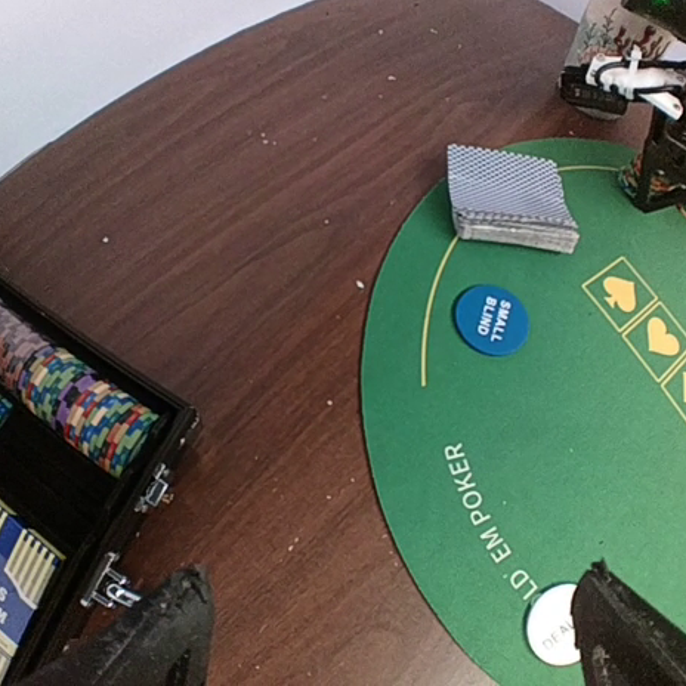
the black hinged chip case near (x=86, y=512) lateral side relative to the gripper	left
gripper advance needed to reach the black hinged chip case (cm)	9.9
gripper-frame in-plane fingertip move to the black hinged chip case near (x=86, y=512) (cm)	16.4 to the left and 8.7 down
